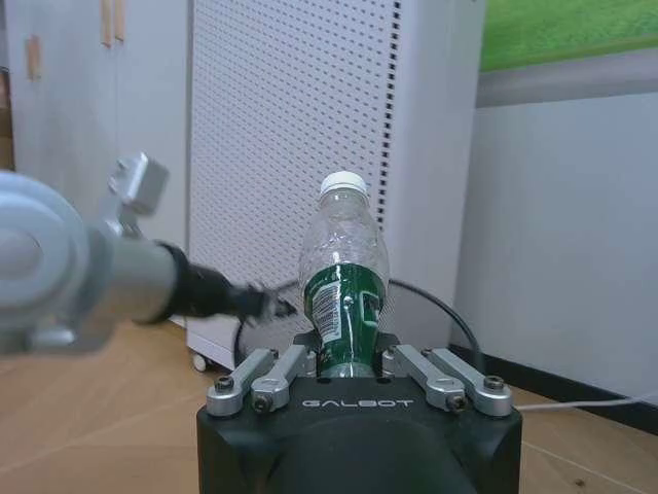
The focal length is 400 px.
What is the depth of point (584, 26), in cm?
85.1
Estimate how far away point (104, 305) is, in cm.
26.1
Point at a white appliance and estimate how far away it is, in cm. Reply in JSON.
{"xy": [309, 90], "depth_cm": 67.7}
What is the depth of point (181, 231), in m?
1.029
